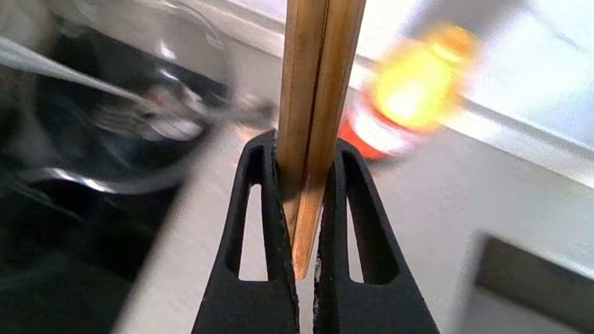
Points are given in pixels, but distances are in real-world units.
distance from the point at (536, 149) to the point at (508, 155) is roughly 29 millimetres
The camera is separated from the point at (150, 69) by 466 millimetres.
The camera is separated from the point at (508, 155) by 505 millimetres.
